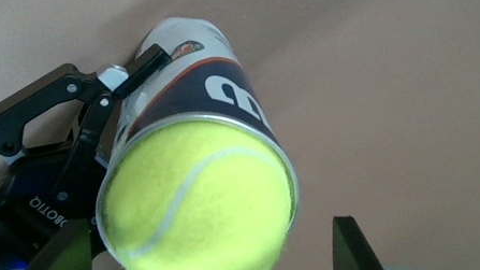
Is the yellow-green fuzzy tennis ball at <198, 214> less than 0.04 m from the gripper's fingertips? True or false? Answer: True
